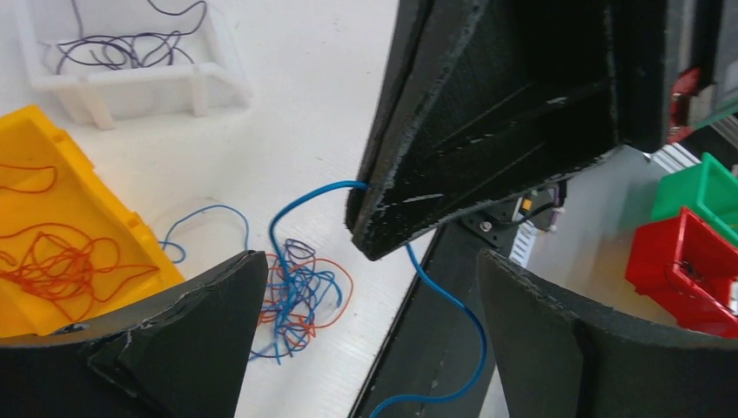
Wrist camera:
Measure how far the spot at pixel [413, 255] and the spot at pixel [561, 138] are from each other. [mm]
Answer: 344 millimeters.
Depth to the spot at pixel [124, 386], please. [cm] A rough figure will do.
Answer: 7 centimeters.
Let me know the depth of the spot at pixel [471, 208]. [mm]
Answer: 116 millimeters.
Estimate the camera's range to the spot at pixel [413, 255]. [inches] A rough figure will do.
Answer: 18 inches.
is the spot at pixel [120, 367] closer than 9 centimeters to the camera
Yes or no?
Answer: Yes.
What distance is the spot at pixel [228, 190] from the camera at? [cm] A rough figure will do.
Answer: 40 centimeters.
